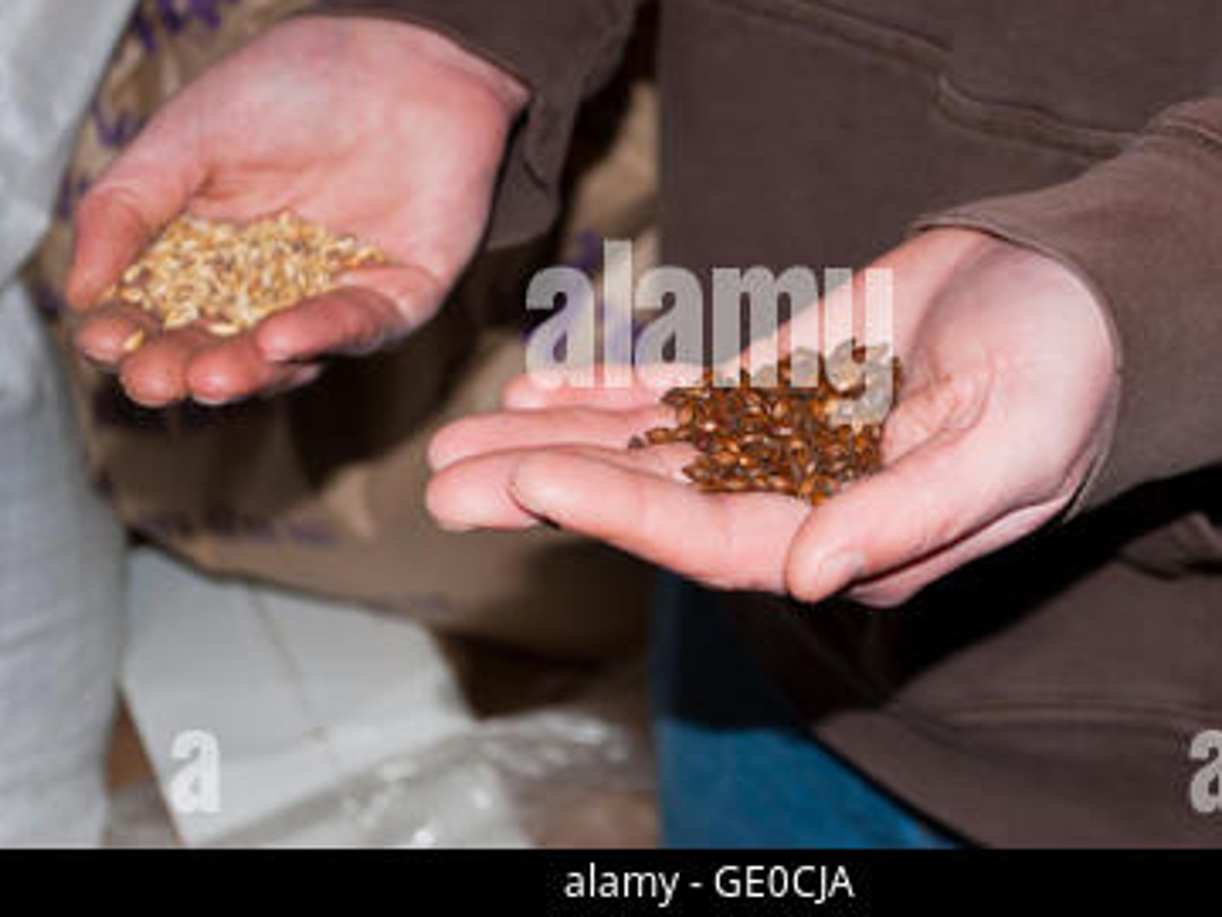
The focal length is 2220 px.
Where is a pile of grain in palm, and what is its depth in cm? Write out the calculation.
Pixel: (235, 270)
Opposite edges: (113, 293), (375, 249)
Apparent size = √((375 - 113)² + (293 - 249)²) = 266 px
True size ≈ 7.0 cm
Depth = focal length × true size / apparent size = 2220 × 7.0 / 266 = 58.4 cm
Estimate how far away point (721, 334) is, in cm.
64.3
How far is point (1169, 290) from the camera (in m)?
0.457
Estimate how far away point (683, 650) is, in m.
0.747
